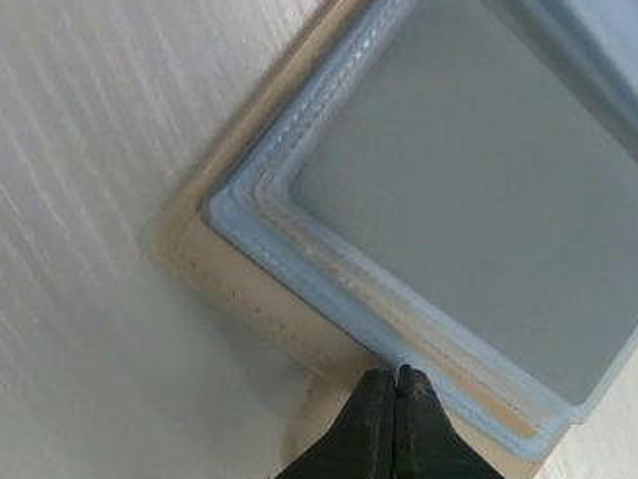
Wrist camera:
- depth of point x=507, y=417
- 6.3 inches
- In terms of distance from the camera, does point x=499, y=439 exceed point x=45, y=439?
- Yep
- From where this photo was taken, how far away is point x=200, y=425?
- 5.6 inches
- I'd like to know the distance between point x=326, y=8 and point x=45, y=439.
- 3.5 inches
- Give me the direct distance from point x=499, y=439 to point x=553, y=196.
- 2.1 inches
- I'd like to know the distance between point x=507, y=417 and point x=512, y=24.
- 3.2 inches
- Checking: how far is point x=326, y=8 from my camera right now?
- 5.3 inches
